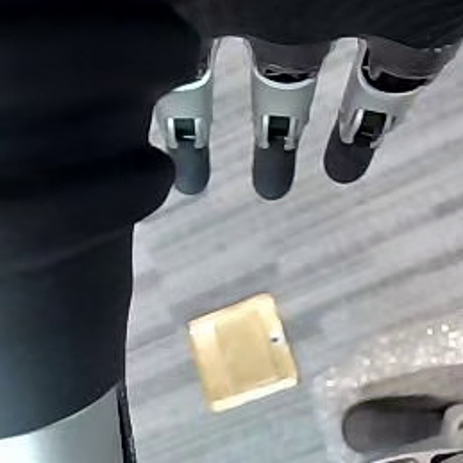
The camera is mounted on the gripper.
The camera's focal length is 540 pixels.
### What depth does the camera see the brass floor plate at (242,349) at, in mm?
about 638 mm

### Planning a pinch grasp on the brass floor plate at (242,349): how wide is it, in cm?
about 11.4 cm

